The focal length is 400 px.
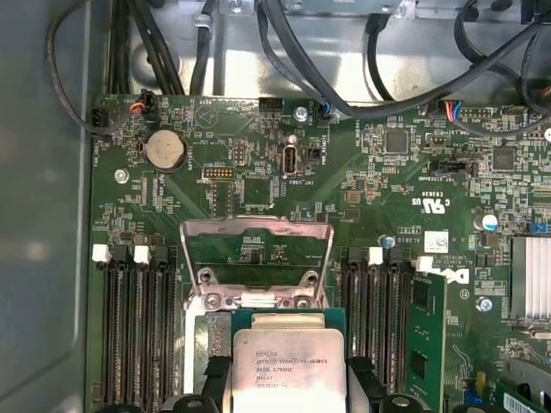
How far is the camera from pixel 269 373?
5.89 inches

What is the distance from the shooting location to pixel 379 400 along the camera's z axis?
0.378ft

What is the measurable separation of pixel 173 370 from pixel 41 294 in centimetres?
7.7

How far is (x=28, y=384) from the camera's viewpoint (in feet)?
0.524

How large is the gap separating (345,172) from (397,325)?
8.5 cm

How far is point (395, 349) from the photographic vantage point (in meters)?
0.207

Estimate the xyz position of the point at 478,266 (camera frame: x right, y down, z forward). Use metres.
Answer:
(0.108, 0.032, 0.211)

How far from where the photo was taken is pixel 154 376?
0.204m

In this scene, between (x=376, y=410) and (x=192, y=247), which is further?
(x=192, y=247)

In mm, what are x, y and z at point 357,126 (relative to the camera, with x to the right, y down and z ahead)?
(44, -43, 215)

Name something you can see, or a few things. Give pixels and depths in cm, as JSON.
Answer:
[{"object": "thin dark-metal cpu cover", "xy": [257, 263], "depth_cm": 21.0}, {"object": "small square silver-topped cpu", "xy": [289, 383], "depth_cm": 14.9}, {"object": "green motherboard", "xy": [400, 173], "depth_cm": 21.4}]

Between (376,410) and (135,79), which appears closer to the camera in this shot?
(376,410)

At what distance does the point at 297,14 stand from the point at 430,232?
0.143 metres

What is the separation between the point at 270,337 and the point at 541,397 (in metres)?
0.116

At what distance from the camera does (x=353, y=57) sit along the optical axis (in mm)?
230

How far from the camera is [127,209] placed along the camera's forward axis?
20.9 centimetres

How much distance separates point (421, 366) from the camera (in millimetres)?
189

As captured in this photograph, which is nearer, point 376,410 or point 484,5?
point 376,410
